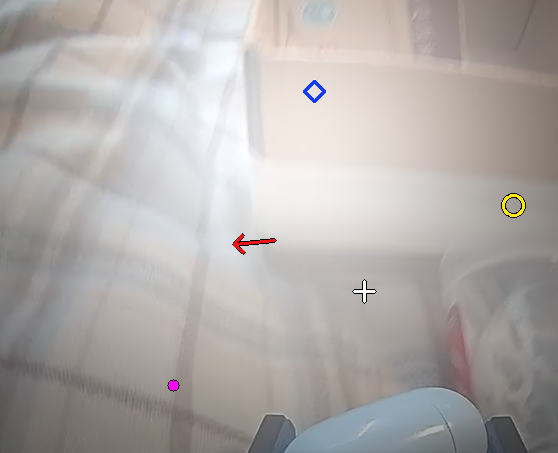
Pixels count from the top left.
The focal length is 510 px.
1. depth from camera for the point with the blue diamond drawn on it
roughly 150 mm
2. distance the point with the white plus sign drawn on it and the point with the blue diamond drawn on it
roughly 95 mm
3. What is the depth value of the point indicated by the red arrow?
roughly 215 mm
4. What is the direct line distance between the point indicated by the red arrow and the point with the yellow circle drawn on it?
roughly 113 mm
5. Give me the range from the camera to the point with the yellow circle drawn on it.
roughly 178 mm
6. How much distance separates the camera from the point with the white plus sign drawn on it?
roughly 211 mm
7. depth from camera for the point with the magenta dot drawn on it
roughly 137 mm
